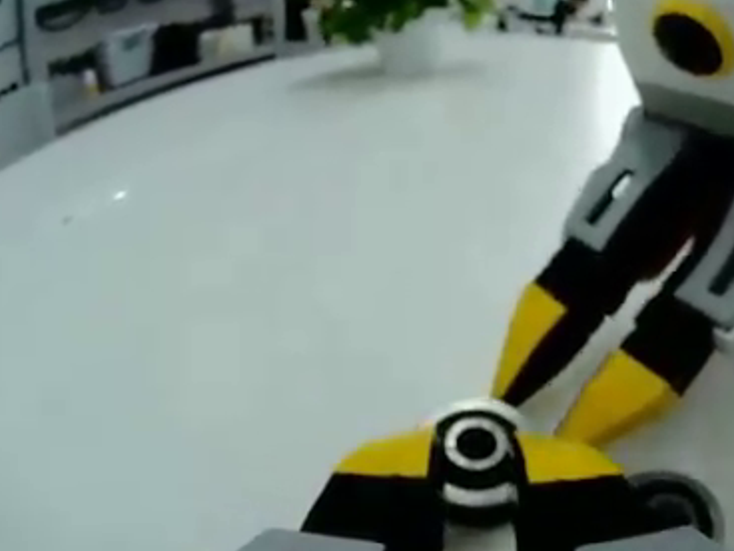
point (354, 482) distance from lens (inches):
3.3
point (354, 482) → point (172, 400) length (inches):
4.9
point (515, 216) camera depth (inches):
10.6
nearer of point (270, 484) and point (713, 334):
point (713, 334)
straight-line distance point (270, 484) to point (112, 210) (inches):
12.8
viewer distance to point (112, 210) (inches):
13.9
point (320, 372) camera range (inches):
7.2
